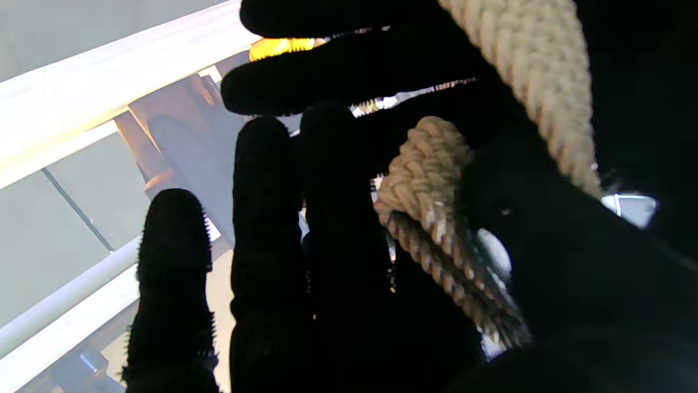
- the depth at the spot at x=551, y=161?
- 7.9 centimetres
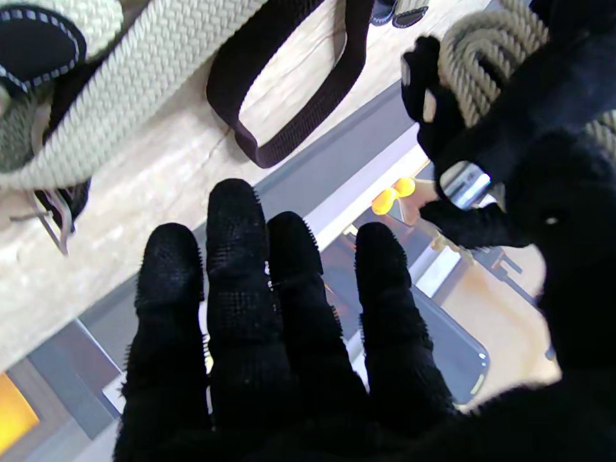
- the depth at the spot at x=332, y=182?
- 53.3 centimetres
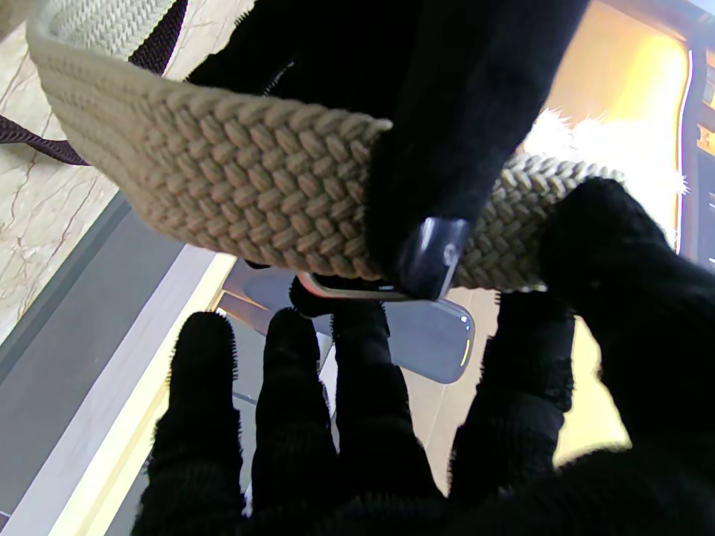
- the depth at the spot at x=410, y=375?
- 39.7 centimetres
